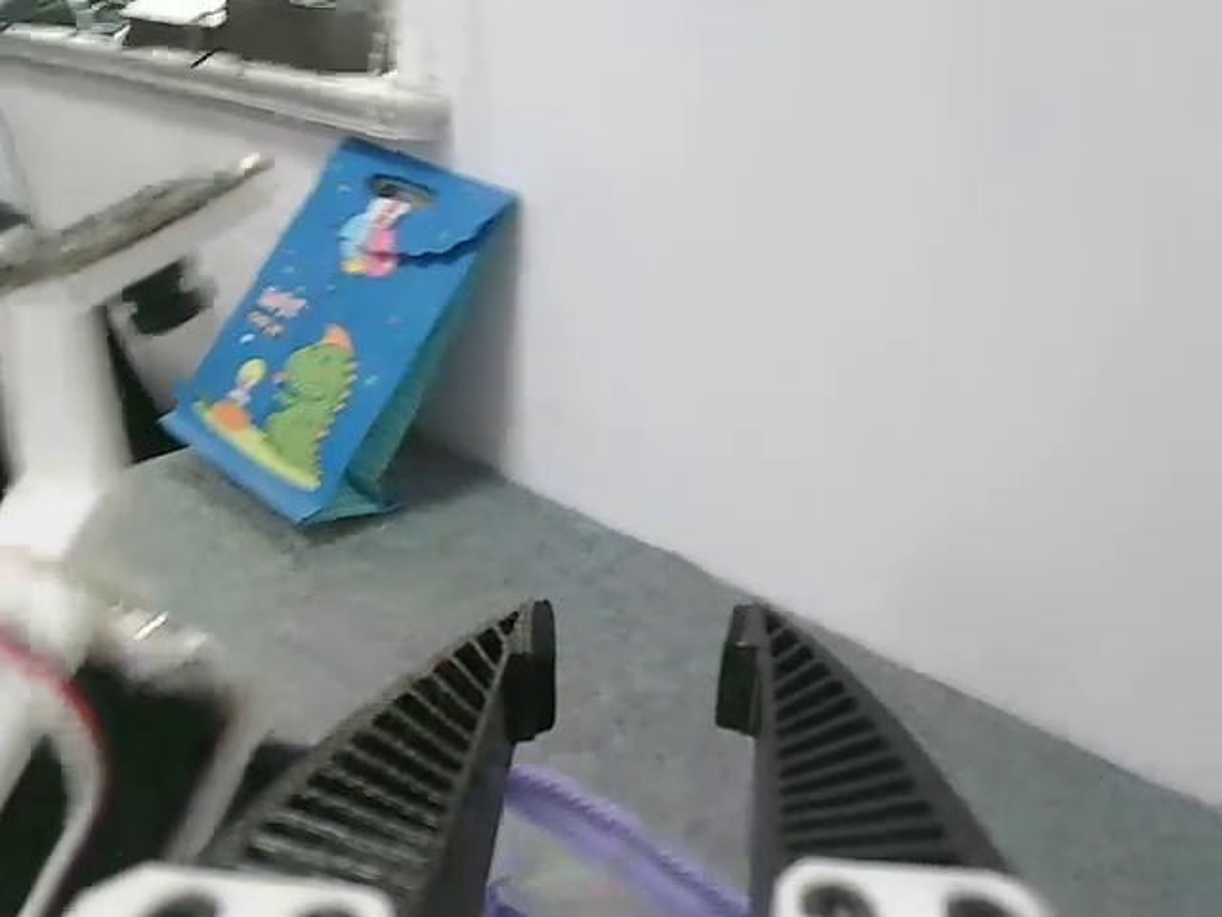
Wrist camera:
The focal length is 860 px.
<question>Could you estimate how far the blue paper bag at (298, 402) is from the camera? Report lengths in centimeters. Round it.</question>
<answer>63 centimeters</answer>
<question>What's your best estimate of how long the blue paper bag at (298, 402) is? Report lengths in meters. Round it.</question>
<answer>0.28 meters</answer>
